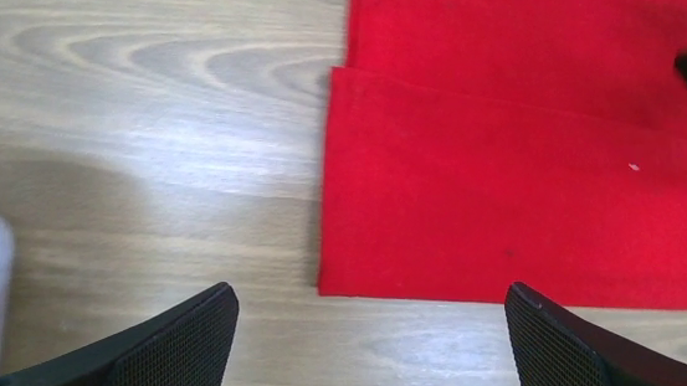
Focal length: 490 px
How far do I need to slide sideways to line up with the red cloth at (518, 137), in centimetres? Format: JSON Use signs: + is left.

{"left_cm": -8.4}

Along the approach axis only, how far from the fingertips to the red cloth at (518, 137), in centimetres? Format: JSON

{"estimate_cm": 14.6}

